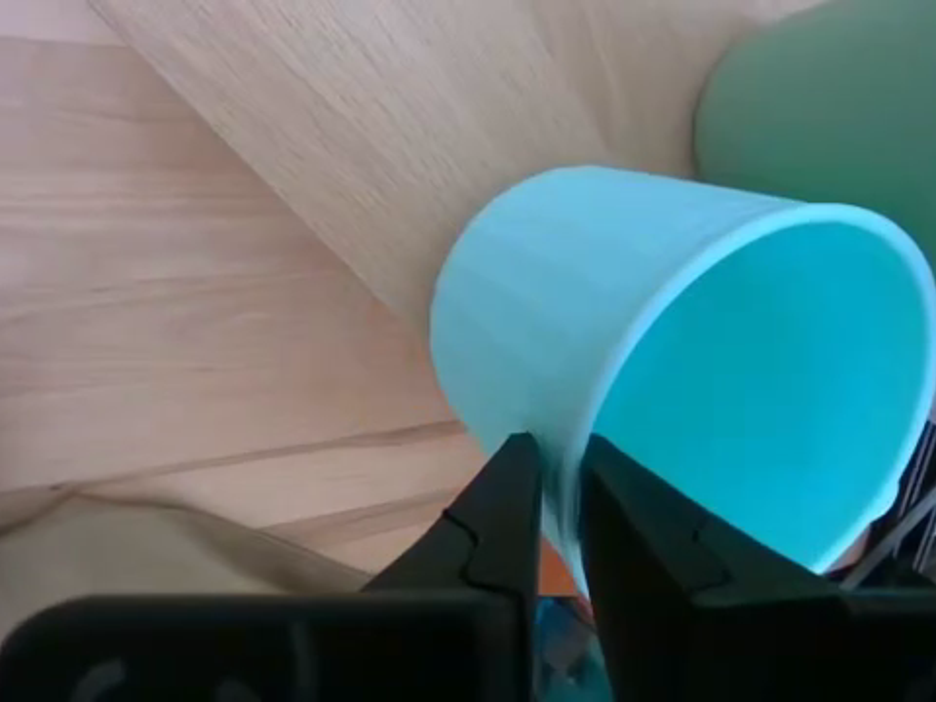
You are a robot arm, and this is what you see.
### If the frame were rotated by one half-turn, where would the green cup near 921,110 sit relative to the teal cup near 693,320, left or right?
Left.

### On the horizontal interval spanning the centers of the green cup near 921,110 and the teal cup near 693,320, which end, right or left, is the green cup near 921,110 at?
Right.

